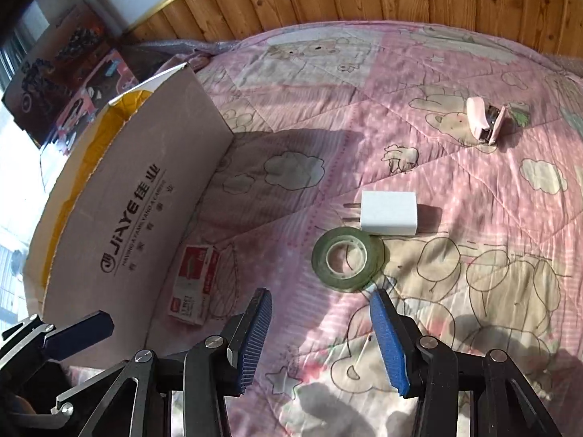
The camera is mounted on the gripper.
the pink stapler vs the pink cartoon quilt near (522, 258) nearer camera: The pink cartoon quilt
the green tape roll width across: 50 millimeters
